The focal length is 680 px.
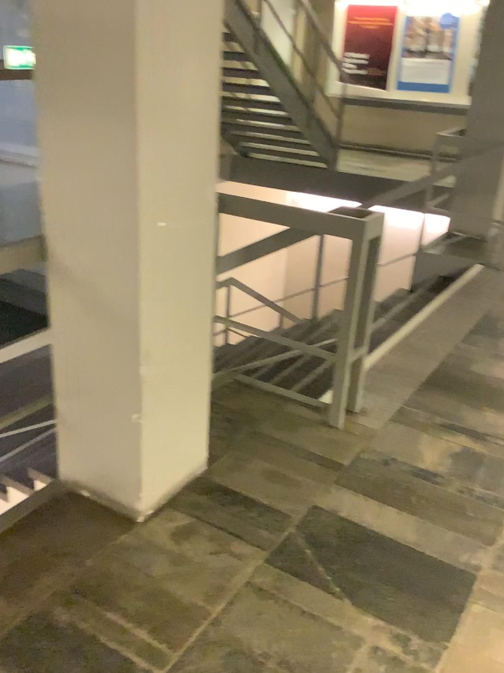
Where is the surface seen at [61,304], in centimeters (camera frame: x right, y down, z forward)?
(-57, -10, 202)

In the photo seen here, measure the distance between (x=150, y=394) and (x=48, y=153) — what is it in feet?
2.63

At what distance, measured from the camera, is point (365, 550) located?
220 centimetres

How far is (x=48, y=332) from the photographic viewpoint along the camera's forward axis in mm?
2110

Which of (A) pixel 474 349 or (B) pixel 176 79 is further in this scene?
(A) pixel 474 349

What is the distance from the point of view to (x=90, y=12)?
165 centimetres

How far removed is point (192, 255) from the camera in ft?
7.21

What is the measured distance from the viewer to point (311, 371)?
361cm

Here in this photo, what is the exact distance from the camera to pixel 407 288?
15.8ft

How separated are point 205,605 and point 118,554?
34cm

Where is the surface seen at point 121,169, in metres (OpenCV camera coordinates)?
(-0.35, -0.44, 1.80)

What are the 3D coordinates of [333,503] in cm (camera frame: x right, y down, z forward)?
(29, 59, 242)

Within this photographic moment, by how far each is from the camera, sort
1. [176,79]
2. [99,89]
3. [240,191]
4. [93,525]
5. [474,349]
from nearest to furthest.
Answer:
[99,89] → [176,79] → [93,525] → [240,191] → [474,349]

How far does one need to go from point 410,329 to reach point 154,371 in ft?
7.13

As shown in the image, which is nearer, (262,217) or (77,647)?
(77,647)

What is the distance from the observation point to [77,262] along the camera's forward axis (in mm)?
1948

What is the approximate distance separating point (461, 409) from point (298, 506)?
3.61ft

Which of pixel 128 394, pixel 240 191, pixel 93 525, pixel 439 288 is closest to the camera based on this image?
pixel 128 394

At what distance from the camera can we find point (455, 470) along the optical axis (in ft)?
8.74

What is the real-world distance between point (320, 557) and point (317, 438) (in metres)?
0.70

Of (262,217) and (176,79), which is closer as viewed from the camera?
(176,79)

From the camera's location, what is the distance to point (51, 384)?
7.08 ft

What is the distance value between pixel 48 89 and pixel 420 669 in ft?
5.92
